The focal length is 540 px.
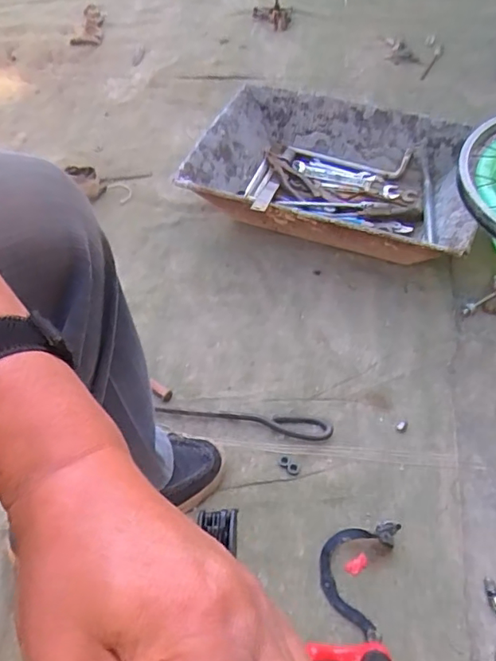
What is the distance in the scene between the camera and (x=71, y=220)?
35.3 cm

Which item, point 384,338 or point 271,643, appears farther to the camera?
point 384,338

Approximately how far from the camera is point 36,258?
336mm

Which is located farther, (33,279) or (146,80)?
(146,80)

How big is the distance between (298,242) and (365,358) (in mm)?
252

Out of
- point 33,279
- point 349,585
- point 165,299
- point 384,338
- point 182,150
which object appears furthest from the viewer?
point 182,150

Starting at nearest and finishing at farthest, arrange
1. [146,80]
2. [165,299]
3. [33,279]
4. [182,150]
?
[33,279], [165,299], [182,150], [146,80]

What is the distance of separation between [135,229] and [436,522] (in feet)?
2.292

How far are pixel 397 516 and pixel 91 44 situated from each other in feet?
4.753

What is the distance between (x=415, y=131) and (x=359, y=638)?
0.768 meters

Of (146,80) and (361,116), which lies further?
(146,80)

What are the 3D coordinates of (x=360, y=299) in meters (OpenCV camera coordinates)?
(0.175, -0.048, 0.846)

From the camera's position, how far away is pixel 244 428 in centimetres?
75.0

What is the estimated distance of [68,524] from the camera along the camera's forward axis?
19.5 cm

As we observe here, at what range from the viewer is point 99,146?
1149mm

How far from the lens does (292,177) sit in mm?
1000

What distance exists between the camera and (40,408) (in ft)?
0.727

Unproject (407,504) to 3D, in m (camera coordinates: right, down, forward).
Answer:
(0.193, 0.211, 0.659)

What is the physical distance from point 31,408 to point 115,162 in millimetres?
1029

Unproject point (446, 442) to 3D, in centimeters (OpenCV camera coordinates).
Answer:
(25.8, 14.6, 70.6)

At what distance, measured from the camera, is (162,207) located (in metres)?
1.040

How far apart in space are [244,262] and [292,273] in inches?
3.46

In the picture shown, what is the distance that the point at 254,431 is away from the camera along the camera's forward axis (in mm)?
746
